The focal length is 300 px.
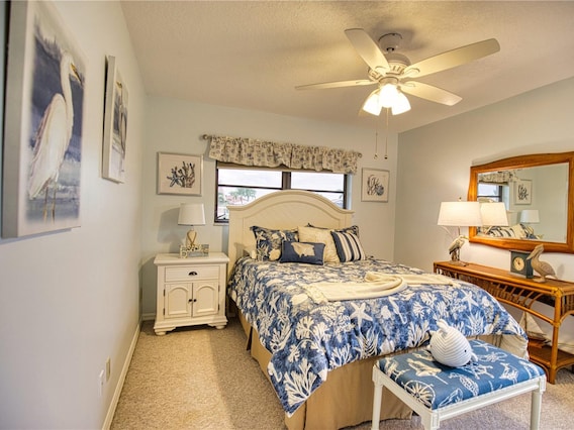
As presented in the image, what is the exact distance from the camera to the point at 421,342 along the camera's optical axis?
190cm

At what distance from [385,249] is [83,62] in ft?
14.0

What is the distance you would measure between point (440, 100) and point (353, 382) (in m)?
2.11

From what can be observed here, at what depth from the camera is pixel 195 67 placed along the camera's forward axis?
2.62 meters

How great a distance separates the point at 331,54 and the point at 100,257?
6.81 feet

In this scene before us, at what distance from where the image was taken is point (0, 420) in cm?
72

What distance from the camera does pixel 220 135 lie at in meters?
3.60

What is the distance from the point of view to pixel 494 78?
262cm

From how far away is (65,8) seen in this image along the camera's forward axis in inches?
39.9

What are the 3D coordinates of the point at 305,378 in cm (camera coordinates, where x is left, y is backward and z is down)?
(-10, -153, 83)

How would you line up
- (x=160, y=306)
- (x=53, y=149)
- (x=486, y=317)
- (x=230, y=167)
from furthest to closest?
(x=230, y=167), (x=160, y=306), (x=486, y=317), (x=53, y=149)

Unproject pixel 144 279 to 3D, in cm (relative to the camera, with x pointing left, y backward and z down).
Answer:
(159, -335, 71)

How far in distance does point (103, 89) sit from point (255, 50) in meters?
1.21

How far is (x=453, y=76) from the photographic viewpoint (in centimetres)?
259

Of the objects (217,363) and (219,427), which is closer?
(219,427)

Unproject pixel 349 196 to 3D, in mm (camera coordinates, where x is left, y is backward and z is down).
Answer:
(-897, -4305, -269)

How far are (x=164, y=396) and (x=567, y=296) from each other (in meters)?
3.15

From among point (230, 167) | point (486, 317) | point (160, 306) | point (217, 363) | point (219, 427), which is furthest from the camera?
point (230, 167)

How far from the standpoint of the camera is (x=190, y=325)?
3123 mm

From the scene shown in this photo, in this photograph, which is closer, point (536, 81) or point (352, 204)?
point (536, 81)

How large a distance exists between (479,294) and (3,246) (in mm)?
2539

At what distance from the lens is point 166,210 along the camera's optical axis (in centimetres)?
344
